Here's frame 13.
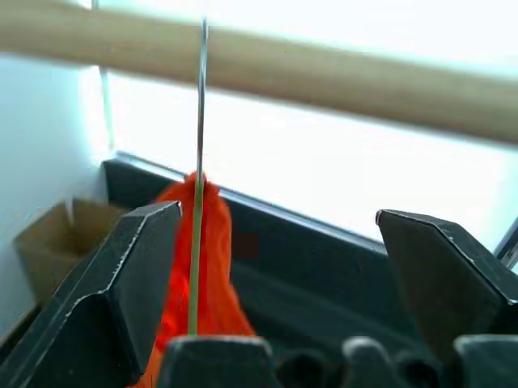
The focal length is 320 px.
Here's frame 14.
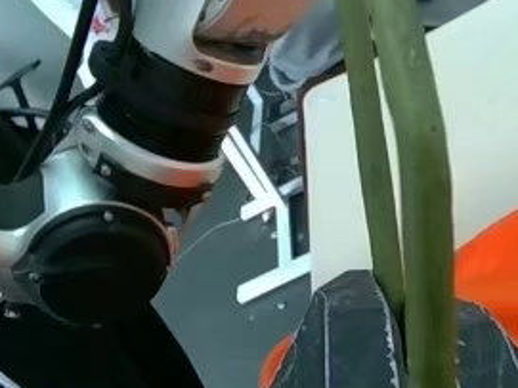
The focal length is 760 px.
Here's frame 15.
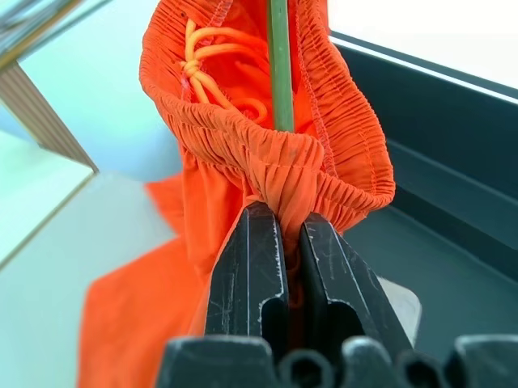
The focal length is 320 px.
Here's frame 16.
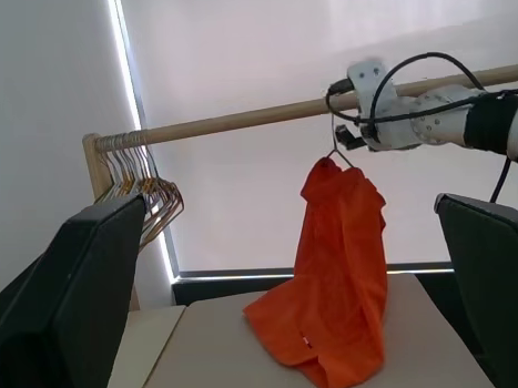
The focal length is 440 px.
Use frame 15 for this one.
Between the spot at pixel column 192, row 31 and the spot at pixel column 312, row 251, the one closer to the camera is the spot at pixel column 312, row 251.
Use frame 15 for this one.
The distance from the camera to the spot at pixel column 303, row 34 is 0.131 m.
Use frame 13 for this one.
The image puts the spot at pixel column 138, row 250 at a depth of 0.070 m.
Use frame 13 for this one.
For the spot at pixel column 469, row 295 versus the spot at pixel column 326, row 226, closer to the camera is the spot at pixel column 469, row 295.
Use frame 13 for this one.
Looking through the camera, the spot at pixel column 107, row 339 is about 0.061 m away.
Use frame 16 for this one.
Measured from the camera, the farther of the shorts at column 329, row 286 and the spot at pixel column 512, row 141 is the shorts at column 329, row 286.
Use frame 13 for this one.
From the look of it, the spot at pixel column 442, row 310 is 0.073 m from the camera.
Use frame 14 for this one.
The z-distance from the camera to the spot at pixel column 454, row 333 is 0.065 m.
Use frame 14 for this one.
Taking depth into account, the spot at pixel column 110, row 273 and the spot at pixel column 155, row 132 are 0.067 m apart.
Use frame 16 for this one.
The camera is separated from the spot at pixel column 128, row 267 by 0.094 m.
